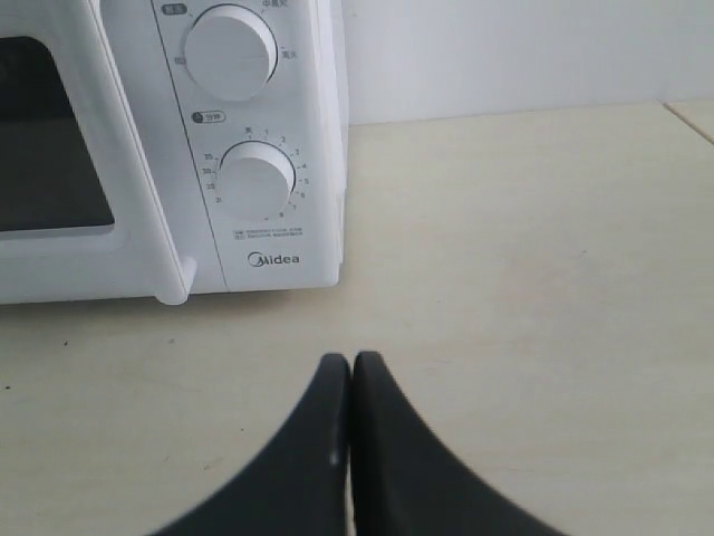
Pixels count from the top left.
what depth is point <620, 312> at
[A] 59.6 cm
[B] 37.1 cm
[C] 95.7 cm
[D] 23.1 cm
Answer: B
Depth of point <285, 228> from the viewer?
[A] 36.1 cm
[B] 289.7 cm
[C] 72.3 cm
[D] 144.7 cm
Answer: A
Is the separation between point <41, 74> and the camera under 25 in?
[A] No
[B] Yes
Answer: B
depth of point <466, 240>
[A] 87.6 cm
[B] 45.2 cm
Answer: B
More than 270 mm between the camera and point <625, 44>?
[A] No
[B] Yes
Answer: B
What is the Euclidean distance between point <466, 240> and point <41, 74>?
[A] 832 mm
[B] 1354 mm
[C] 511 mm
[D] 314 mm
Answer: D
